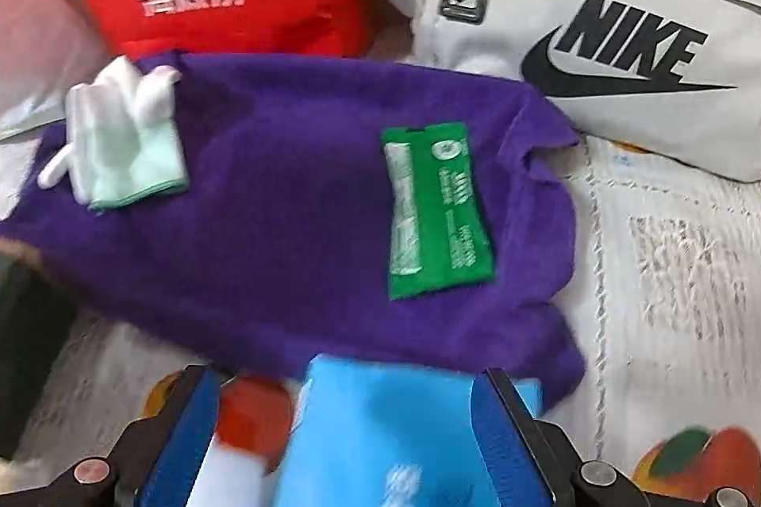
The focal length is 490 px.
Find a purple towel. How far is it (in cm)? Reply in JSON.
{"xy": [296, 227], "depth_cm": 29.0}
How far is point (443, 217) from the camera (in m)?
0.273
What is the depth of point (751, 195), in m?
0.259
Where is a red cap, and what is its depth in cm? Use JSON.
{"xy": [255, 416], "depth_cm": 23.1}
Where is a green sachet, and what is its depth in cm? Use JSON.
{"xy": [435, 219], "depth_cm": 27.3}
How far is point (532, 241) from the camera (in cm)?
22.6
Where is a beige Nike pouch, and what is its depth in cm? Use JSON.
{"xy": [629, 21], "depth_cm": 23.3}
